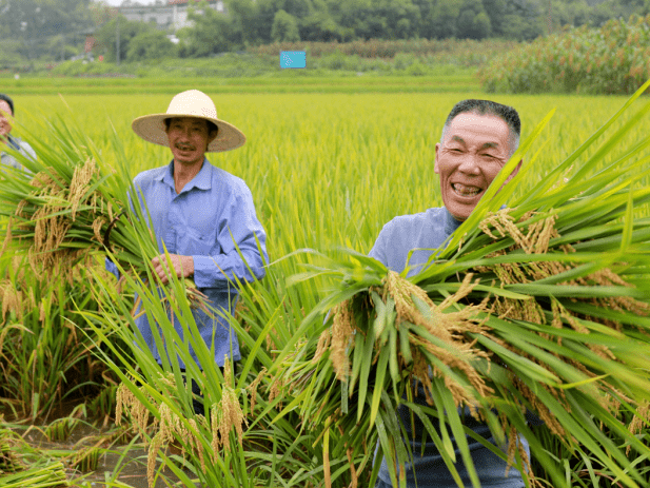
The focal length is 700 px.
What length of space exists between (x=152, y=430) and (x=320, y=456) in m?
0.88

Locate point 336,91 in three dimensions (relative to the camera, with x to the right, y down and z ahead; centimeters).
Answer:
(39, -534, 2445)

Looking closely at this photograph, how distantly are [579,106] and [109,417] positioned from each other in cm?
906

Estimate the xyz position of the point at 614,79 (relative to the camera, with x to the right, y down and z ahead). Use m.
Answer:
(6.20, -3.55, 15.68)

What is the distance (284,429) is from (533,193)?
1.25 m

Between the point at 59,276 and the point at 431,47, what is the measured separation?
38.9 meters

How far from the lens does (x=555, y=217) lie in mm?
1039

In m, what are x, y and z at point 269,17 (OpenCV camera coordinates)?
(-2.97, -12.01, 36.65)

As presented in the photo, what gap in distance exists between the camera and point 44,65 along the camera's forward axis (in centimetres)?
4791

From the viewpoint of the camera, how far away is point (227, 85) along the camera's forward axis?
27.2 meters

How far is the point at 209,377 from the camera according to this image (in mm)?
1611

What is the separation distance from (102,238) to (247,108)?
9721 mm

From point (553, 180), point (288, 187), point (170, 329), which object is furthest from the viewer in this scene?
point (288, 187)

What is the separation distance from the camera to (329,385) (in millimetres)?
1153

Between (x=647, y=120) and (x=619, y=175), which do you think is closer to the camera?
(x=619, y=175)

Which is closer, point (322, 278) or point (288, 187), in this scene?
point (322, 278)

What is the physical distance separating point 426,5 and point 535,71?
93.6 ft

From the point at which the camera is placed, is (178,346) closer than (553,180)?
No

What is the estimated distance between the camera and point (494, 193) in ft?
3.49

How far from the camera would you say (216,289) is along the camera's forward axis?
2.33 metres

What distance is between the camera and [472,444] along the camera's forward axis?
138 centimetres

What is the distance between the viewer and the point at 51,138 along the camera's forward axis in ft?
6.80

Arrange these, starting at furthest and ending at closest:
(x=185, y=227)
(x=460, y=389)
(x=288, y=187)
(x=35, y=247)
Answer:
(x=288, y=187) → (x=185, y=227) → (x=35, y=247) → (x=460, y=389)
